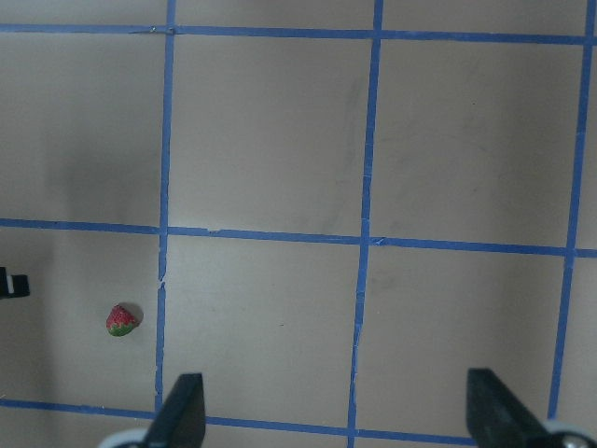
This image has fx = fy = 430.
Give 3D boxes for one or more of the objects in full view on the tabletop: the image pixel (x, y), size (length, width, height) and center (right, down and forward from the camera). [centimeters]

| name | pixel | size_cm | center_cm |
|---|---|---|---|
| red strawberry | [119, 322] | [3.2, 2.9, 2.7] | [-21.3, 11.6, 52.9] |

